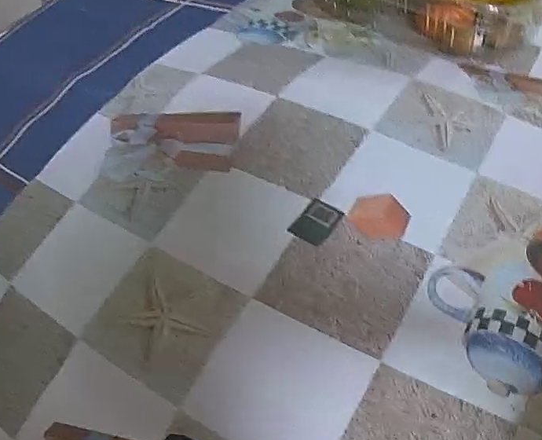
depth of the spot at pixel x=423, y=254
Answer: 8.8in from the camera.
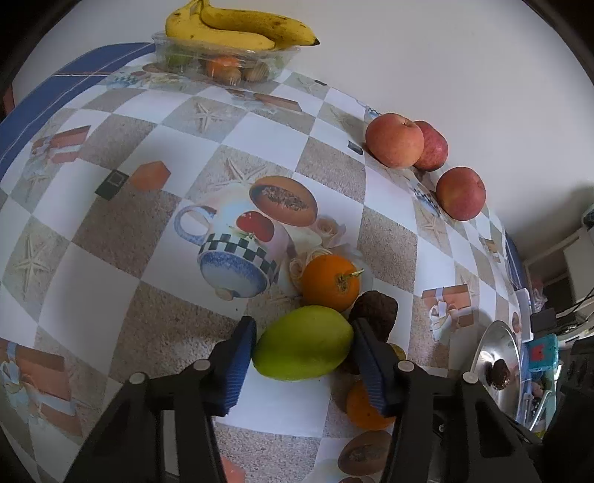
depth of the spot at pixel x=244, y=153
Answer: 6.5in from the camera.
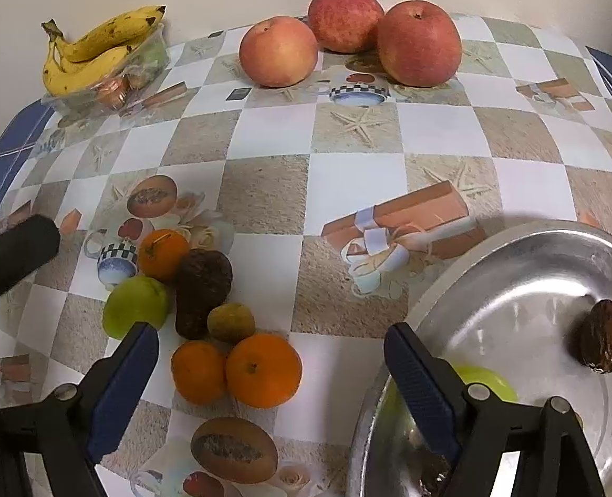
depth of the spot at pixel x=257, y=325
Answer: 7.3in from the camera.
